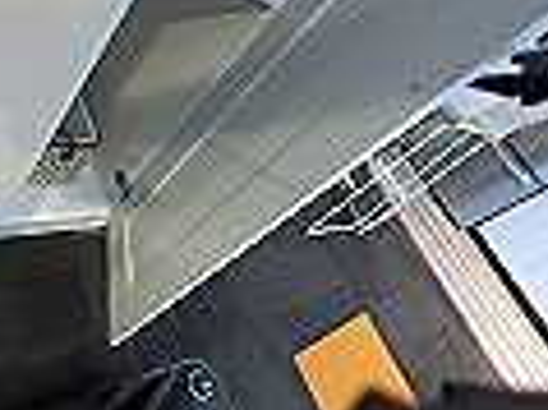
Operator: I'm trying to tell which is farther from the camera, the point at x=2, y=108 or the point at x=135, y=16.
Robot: The point at x=135, y=16
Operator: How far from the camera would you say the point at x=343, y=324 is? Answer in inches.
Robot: 69 inches
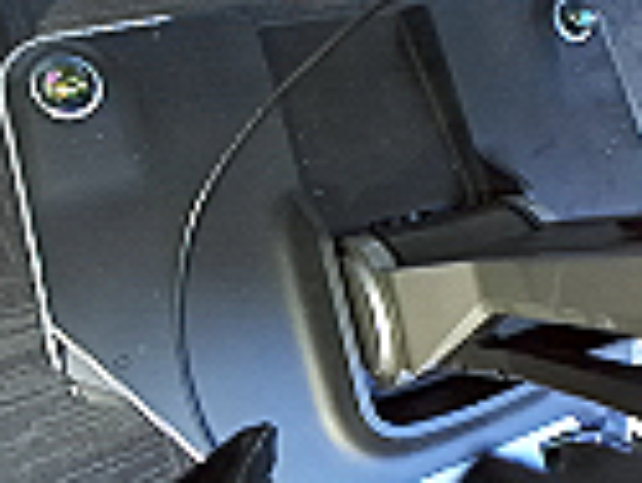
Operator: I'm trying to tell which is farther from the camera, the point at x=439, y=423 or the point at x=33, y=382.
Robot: The point at x=33, y=382
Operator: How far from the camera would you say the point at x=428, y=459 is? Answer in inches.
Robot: 16 inches
